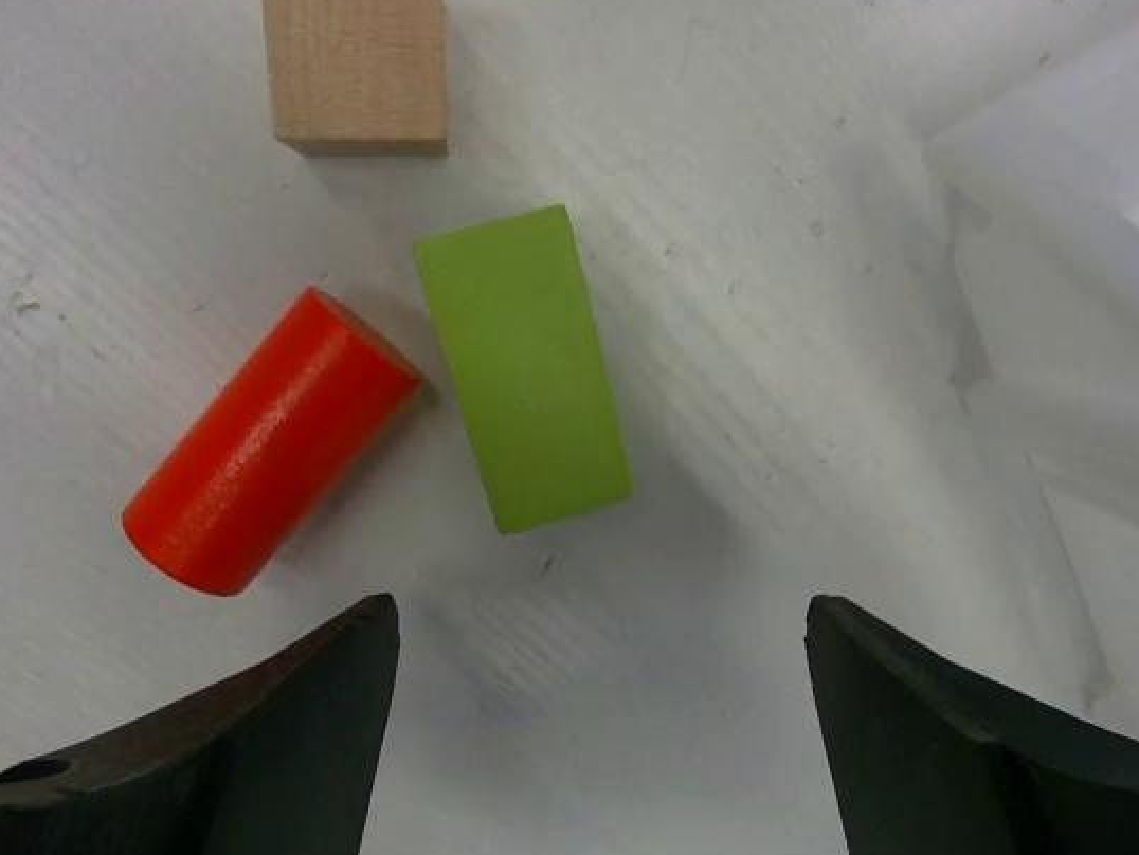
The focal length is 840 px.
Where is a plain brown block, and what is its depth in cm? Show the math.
Position in the image: (358, 56)
Edge pixels: (267, 63), (445, 63)
Span in the image = 445 - 267 = 178 px
Actual span ~ 2.4 cm
Distance from the camera = focal length * actual span / span in the image = 840 * 2.4 / 178 = 11.3 cm
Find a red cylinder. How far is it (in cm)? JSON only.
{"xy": [272, 439], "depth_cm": 12.8}
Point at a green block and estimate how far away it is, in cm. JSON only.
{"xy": [526, 367], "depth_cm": 13.3}
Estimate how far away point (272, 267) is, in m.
0.143
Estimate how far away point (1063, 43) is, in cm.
15.3
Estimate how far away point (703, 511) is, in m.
0.169
